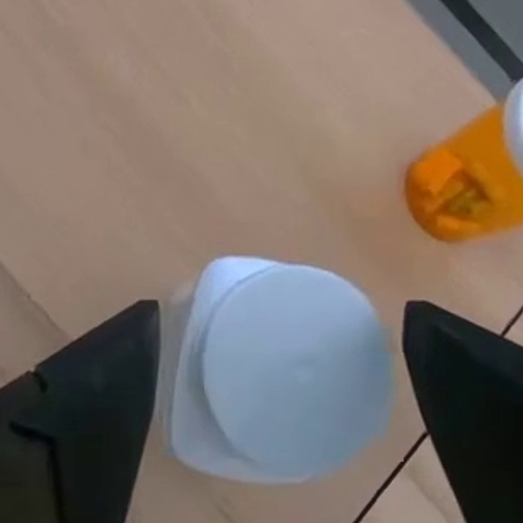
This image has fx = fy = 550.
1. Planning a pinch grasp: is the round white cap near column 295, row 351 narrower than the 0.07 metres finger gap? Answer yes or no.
Yes
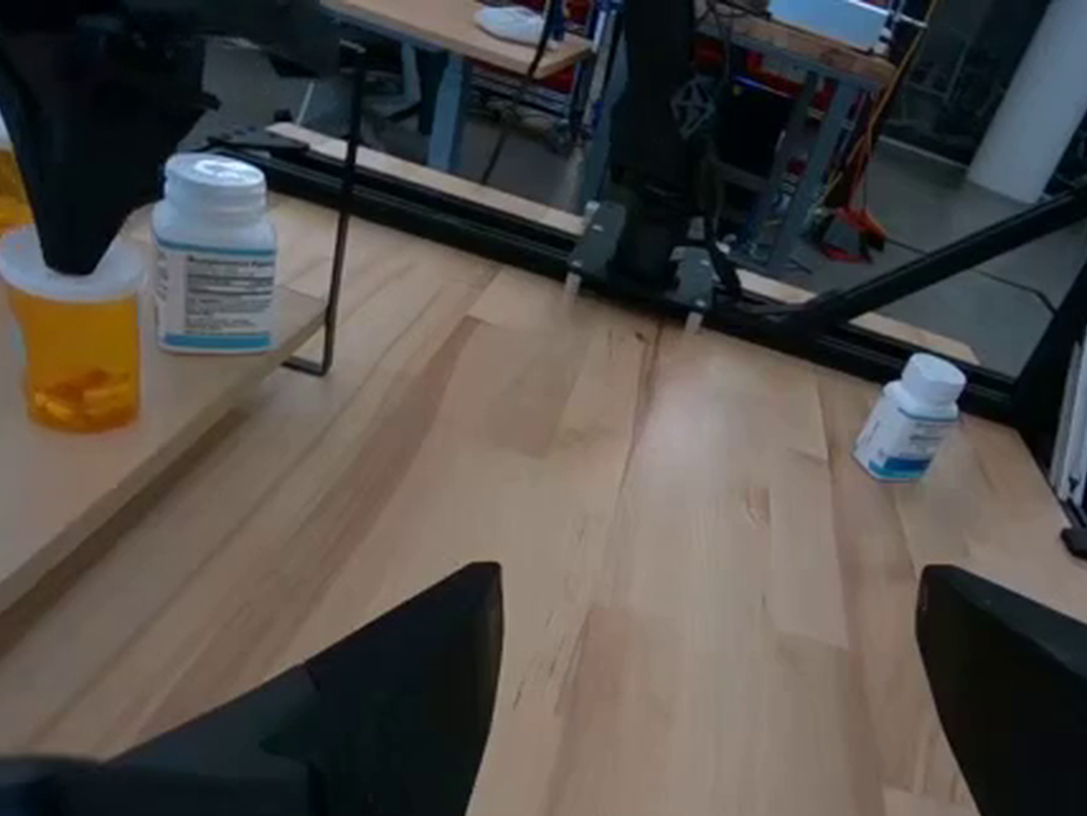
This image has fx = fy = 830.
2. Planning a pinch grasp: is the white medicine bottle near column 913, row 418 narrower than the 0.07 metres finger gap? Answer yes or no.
Yes
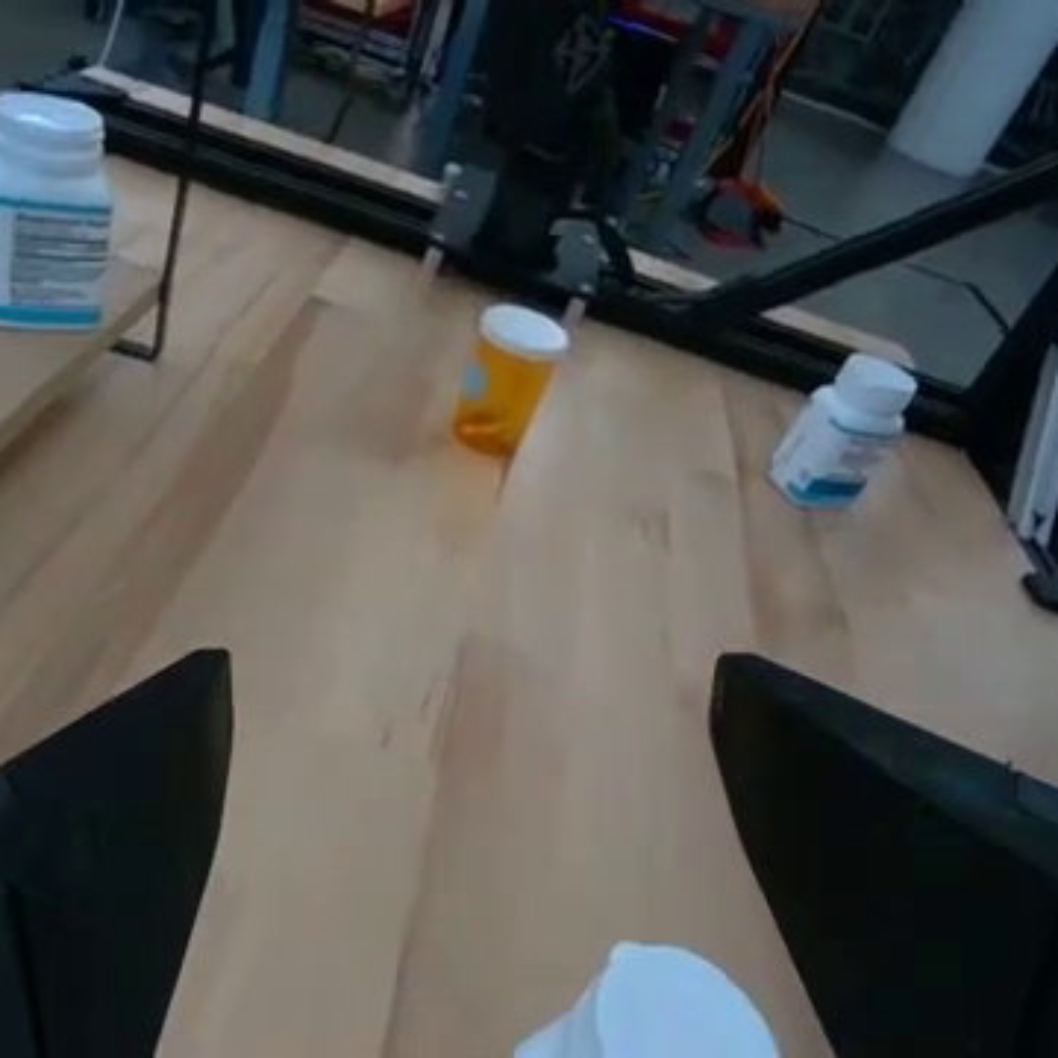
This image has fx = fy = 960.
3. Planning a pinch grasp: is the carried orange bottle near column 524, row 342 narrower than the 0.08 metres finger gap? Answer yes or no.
Yes
